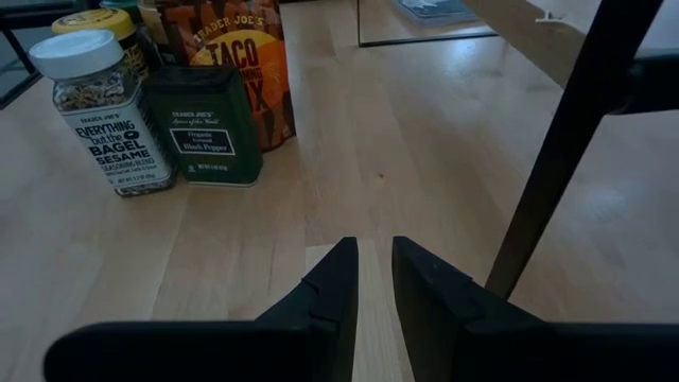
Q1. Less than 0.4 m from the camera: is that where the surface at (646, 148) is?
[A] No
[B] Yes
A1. B

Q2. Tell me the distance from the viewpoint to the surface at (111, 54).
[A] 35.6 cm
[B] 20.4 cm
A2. B

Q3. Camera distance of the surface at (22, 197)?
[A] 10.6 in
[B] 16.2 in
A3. A

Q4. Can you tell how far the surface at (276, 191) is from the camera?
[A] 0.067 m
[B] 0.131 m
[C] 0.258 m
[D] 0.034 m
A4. C

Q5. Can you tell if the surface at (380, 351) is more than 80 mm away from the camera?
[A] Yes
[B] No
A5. A

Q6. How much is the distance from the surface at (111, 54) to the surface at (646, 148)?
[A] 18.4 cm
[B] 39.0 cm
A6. B

